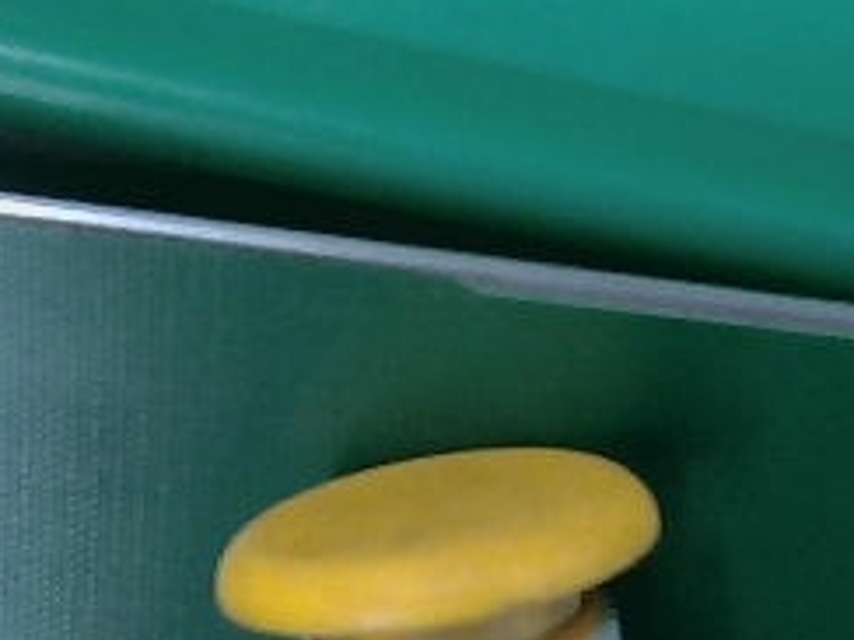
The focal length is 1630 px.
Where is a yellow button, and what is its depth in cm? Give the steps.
Pixel: (453, 554)
Edges: (217, 588), (660, 524)
Span in pixels = √((660 - 217)² + (588 - 524)²) = 448 px
Physical span ≈ 4.1 cm
Distance = focal length × physical span / span in pixels = 1630 × 4.1 / 448 = 14.9 cm
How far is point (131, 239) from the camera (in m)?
0.156
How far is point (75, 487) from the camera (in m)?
0.161
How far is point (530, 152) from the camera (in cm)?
20.0
